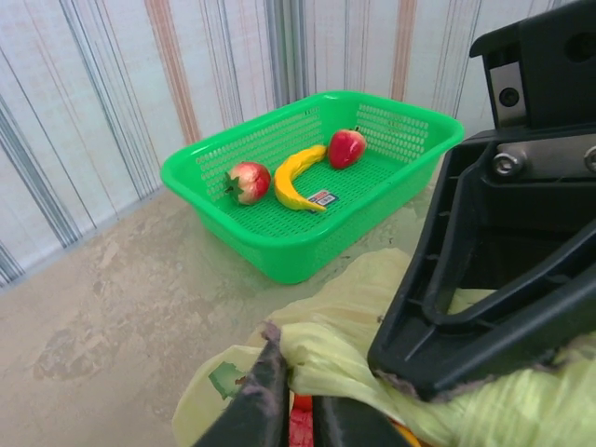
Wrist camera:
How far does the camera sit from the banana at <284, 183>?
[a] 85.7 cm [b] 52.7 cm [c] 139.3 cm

b

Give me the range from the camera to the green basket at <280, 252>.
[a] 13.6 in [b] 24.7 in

a

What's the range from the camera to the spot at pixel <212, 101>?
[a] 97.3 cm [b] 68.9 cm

b

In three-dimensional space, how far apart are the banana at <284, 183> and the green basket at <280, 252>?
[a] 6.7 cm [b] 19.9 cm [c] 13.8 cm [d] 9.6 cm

b

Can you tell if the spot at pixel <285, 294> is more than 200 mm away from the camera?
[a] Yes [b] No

a

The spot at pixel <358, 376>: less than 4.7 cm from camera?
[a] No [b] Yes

a

